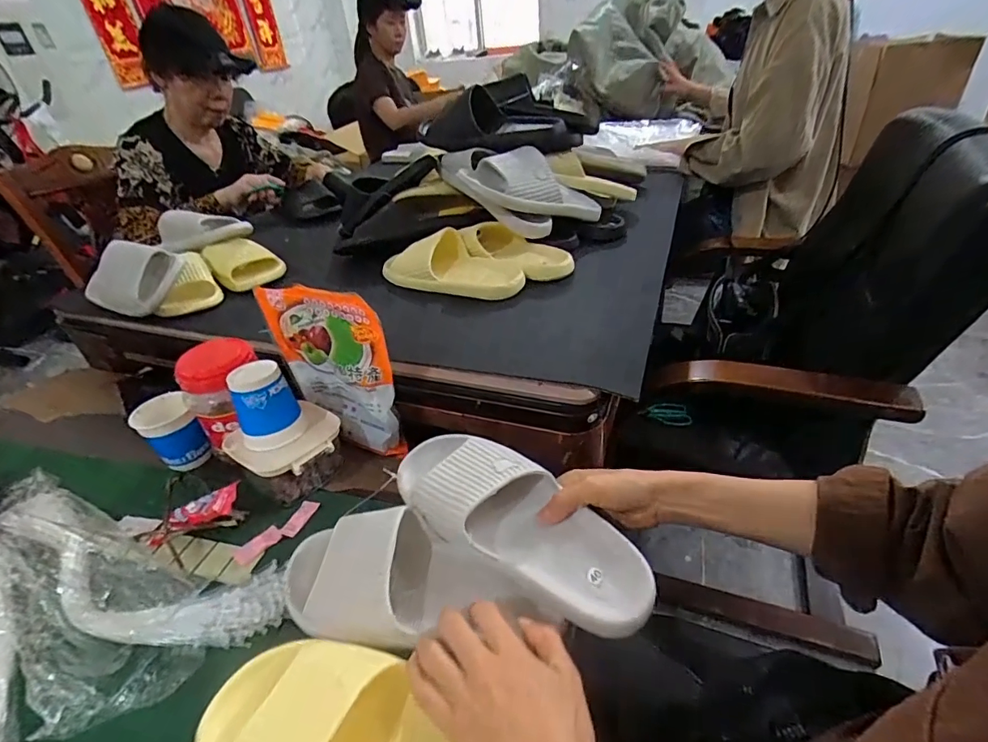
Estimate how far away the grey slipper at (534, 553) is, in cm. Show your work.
Opposite edges: (411, 450), (650, 616)
Physical size parallel to the image plane ≈ 25.9 cm
Size in the image = √((650 - 411)² + (616 - 450)²) = 291 px
Focal length ≈ 470 px
Depth = focal length · physical size / size in the image = 470 · 25.9 / 291 = 41.8 cm
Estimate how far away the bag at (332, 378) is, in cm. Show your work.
Opposite edges: (303, 285), (381, 454)
Physical size parallel to the image plane ≈ 22.0 cm
Size in the image = √((381 - 303)² + (454 - 285)²) = 186 px
Depth = focal length · physical size / size in the image = 470 · 22.0 / 186 = 55.6 cm
